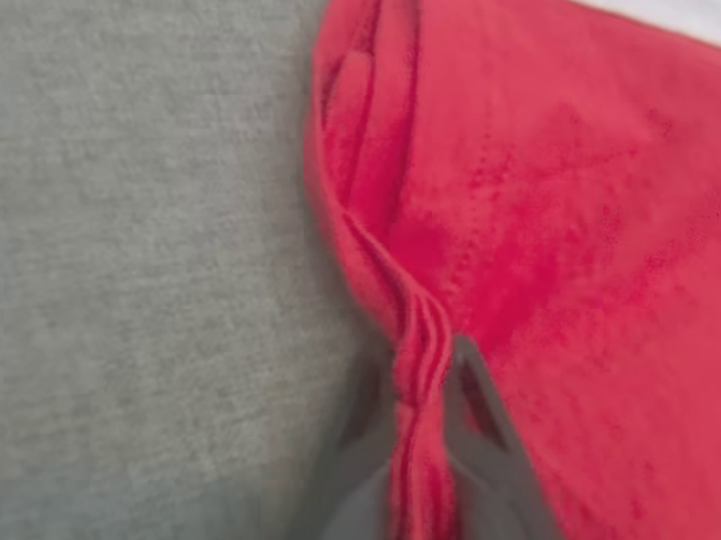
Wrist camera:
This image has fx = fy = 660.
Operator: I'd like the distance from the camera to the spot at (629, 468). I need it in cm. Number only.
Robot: 9.5
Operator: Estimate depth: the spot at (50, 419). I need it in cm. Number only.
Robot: 8.3
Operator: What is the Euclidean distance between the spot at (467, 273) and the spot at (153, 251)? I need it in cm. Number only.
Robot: 4.5
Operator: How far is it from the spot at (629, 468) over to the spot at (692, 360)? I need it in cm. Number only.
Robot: 2.5
